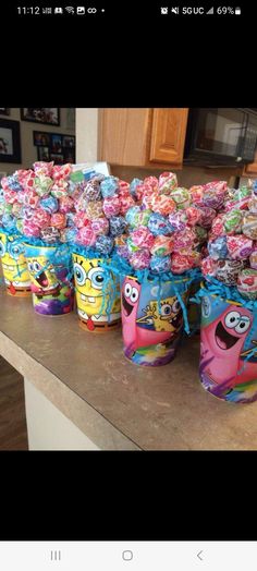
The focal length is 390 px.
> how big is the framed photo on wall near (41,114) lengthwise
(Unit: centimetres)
30.3
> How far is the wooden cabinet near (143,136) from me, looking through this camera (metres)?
1.946
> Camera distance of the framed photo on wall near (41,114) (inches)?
121.6
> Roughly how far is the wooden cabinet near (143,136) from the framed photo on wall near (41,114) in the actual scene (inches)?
59.1
